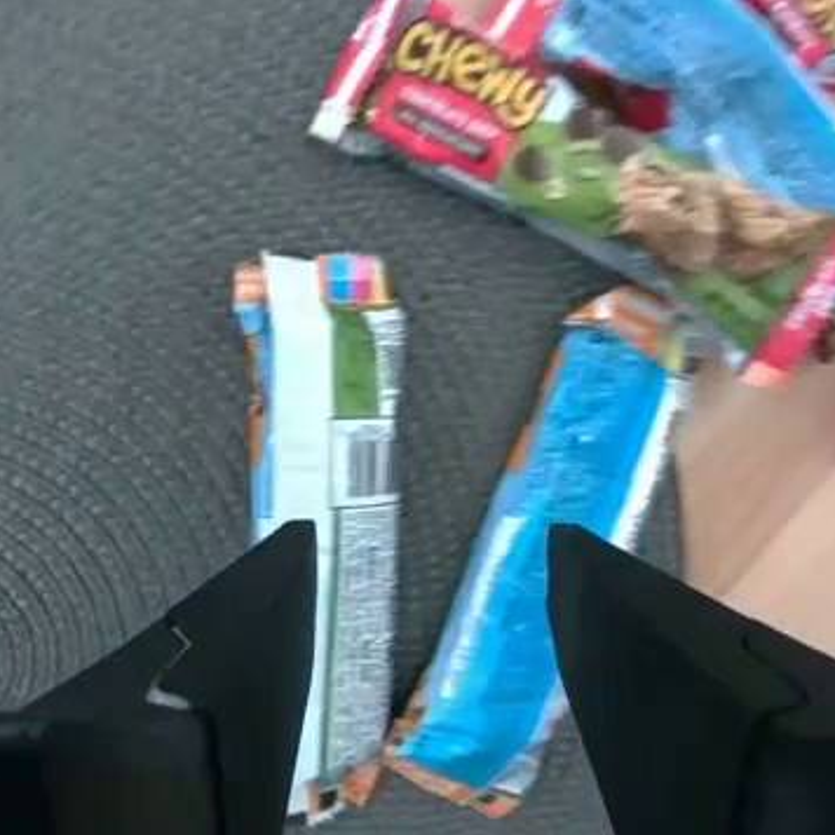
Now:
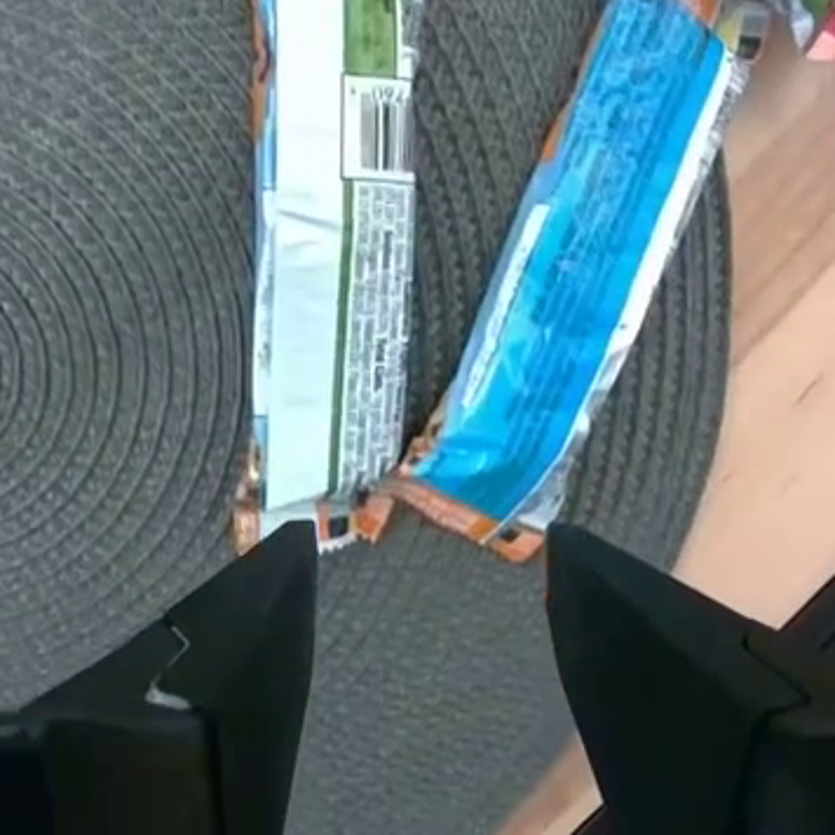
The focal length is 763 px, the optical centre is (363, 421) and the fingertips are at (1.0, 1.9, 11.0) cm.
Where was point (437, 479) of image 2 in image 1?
[421, 758]
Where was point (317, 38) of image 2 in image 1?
[309, 388]
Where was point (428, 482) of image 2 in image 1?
[412, 760]
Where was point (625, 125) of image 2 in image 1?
[583, 448]
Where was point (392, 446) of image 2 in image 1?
[378, 732]
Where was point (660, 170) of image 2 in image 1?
[615, 482]
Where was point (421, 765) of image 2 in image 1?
out of view
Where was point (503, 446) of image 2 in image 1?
[480, 732]
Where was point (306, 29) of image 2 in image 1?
[299, 379]
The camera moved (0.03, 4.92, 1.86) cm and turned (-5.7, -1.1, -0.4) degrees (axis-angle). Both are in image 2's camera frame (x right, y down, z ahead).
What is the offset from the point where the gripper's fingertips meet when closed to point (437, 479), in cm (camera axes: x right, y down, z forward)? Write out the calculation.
Match in image 1: (421, 758)
Lens distortion: small
Without the rotation = (421, 758) rotated by (5.7, 1.1, 0.4) degrees = (431, 672)
Disparity in y = 672 - 479 = 193 px
Pixels from centre = 672 - 421 = 251 px
Depth = (focal length * move down - pixels from centre * move ahead) / disparity = (763 * 4.92 - 251 * 1.86) / 193 = (3753.96 - 466.86) / 193 = 3287.1 / 193 = 17.0 cm
Right of the camera = (x - centre x) * depth / focal length = (437 - 363) * 17.0 / 763 = 1.6 cm
Down from the camera = (y - centre y) * depth / focal length = (479 - 421) * 17.0 / 763 = 1.3 cm
Offset = (right, down, depth) - fingertips = (1.6, 1.3, 17.0) - (1.0, 1.9, 11.0) = (0.6, -0.6, 6.0) cm
Is that point where the fingertips would close? no
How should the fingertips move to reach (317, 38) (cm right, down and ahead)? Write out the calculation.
Match in image 1: (309, 388)
Lens distortion: small
Without the rotation = (309, 388) rotated by (5.7, 1.1, 0.4) degrees = (324, 311)
Disparity in y = 311 - 38 = 273 px
Pixels from centre = 311 - 421 = -110 px
Depth = (focal length * move down - pixels from centre * move ahead) / disparity = (763 * 4.92 - (-110) * 1.86) / 273 = (3753.96 - (-204.6)) / 273 = 3958.56 / 273 = 14.5 cm
Right of the camera = (x - centre x) * depth / focal length = (317 - 363) * 14.5 / 763 = -0.9 cm
Down from the camera = (y - centre y) * depth / focal length = (38 - 421) * 14.5 / 763 = -7.3 cm
Offset = (right, down, depth) - fingertips = (-0.9, -7.3, 14.5) - (1.0, 1.9, 11.0) = (-1.9, -9.2, 3.5) cm
Is that point where the fingertips would close? no
